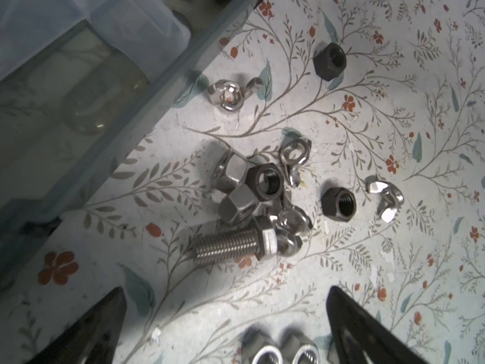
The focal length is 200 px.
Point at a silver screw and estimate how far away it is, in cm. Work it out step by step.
Pixel: (216, 248)
Endpoints: (194, 256), (275, 232)
Size in pixels = sqrt((275 - 194)^2 + (256 - 232)^2) = 84 px
True size ≈ 4.9 cm
Distance from the camera = focal length * true size / size in pixels = 200 * 4.9 / 84 = 11.7 cm
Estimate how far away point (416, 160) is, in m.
0.22
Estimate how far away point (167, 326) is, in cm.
11.7
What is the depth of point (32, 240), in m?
0.07
